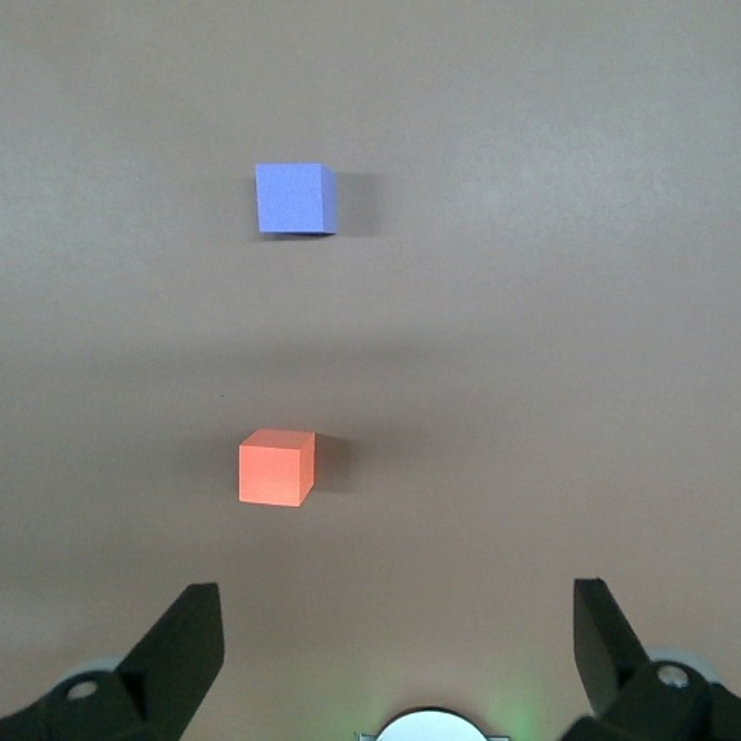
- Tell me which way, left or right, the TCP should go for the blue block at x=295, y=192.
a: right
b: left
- b
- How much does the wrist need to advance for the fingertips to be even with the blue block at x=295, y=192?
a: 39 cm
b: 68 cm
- a
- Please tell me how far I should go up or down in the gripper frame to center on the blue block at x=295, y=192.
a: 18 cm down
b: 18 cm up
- b
